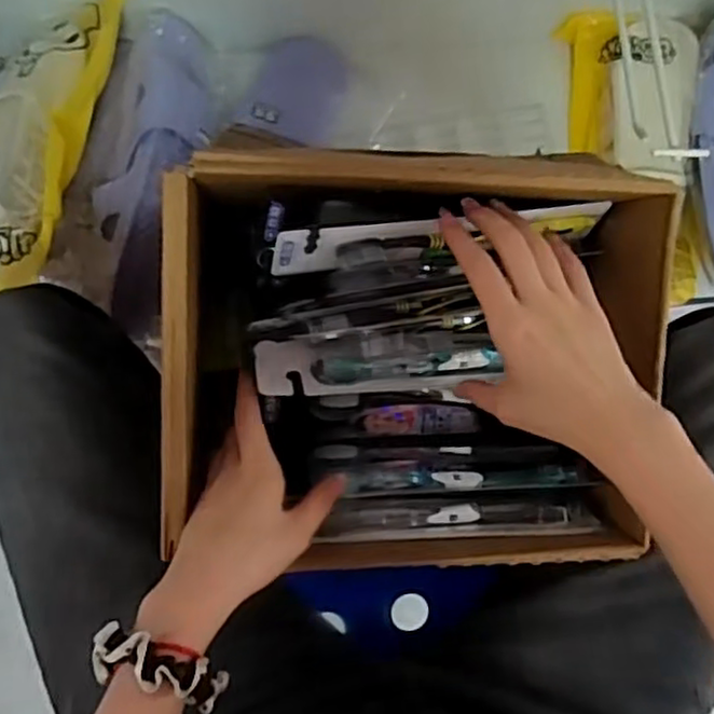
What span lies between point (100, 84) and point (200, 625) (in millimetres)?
599

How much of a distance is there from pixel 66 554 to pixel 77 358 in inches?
5.39

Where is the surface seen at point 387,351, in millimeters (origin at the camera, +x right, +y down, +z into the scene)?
(19, -4, 452)

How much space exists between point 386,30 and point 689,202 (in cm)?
41.3

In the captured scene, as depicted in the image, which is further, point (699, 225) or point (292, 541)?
point (699, 225)

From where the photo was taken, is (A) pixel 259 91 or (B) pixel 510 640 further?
(A) pixel 259 91

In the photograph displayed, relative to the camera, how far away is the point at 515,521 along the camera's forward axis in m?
0.48

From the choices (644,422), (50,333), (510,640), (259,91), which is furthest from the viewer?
(259,91)

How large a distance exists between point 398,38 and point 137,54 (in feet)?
0.96

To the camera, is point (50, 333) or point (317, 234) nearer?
point (317, 234)

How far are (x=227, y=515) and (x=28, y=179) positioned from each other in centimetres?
46.3

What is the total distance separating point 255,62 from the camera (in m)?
0.90

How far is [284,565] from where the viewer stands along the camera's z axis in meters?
0.40

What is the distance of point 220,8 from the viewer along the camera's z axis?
827 millimetres

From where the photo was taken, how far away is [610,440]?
36.8 cm

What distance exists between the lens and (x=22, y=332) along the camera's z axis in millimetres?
505

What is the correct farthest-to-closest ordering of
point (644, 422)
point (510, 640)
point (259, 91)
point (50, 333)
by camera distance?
point (259, 91) → point (50, 333) → point (510, 640) → point (644, 422)

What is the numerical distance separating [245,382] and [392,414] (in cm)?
10.5

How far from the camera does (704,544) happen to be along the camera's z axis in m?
0.34

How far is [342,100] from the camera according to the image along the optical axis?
844 millimetres

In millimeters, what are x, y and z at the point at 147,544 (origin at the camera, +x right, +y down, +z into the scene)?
(-129, 115, 442)

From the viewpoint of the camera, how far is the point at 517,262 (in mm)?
408

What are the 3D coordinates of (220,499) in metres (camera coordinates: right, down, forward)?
(-0.076, 0.080, 0.402)
